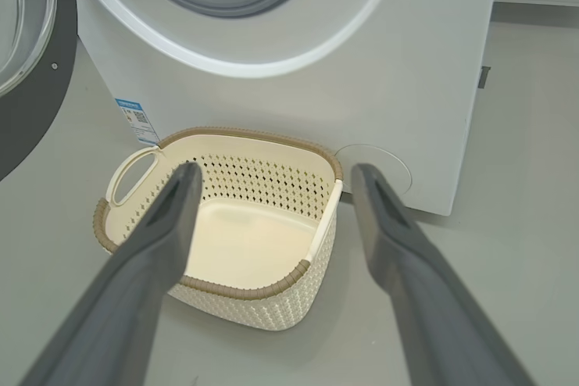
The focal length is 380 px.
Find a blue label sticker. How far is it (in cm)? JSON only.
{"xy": [130, 107], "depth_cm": 66.4}
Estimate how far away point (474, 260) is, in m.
0.467
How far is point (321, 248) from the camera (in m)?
0.412
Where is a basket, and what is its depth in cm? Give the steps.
Location: (262, 242)
Endpoints: (192, 305), (242, 129)
Span in pixels = sqrt((242 - 192)**2 + (305 - 129)**2) = 183 px
Actual span ~ 24.4 cm
Distance = focal length * actual span / span in pixels = 380 * 24.4 / 183 = 50.7 cm
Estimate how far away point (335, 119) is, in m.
0.477
